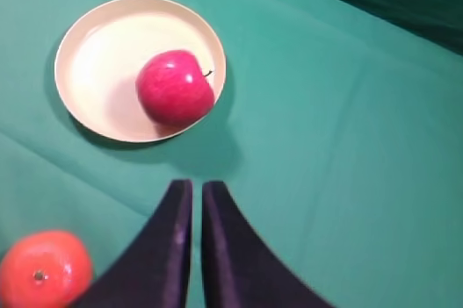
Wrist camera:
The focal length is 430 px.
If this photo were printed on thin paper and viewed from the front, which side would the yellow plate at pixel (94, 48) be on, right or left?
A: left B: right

A

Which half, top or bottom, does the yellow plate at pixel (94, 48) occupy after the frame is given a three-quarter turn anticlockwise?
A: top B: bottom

A

